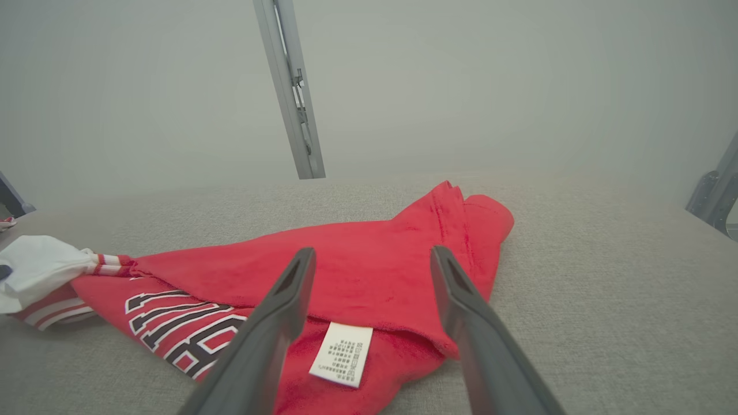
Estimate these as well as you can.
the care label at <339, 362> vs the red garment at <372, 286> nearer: care label
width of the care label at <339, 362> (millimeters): 24
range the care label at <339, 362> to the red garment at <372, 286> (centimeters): 5.2
